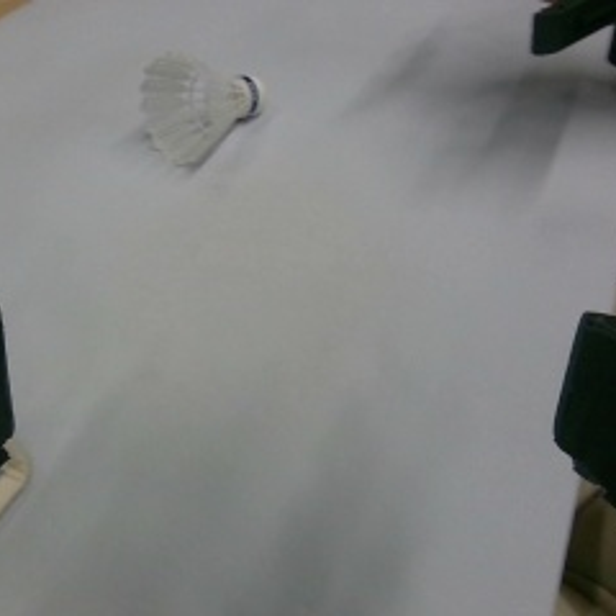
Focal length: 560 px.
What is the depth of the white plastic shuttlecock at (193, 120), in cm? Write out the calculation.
Real size ~ 5.7 cm
Opposite edges: (179, 164), (210, 71)
Apparent size = sqrt((210 - 179)**2 + (164 - 71)**2) = 98 px
Depth = focal length * real size / apparent size = 560 * 5.7 / 98 = 32.6 cm
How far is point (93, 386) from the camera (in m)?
0.248
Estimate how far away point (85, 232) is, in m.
0.310
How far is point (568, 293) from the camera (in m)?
0.275
